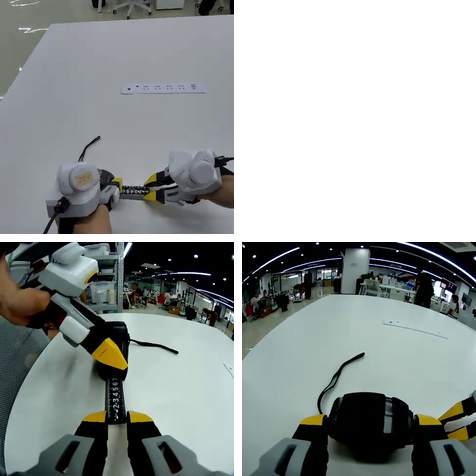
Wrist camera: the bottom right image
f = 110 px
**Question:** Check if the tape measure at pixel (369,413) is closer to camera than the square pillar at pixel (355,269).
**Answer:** yes

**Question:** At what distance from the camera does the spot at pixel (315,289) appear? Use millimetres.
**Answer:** 4689 mm

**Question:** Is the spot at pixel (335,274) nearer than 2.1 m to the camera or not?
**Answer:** no

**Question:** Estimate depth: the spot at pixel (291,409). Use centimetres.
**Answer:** 14.3 cm

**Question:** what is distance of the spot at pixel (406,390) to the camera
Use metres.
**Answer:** 0.178 m

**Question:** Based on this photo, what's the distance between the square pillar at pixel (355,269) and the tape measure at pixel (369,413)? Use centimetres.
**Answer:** 578.7 cm

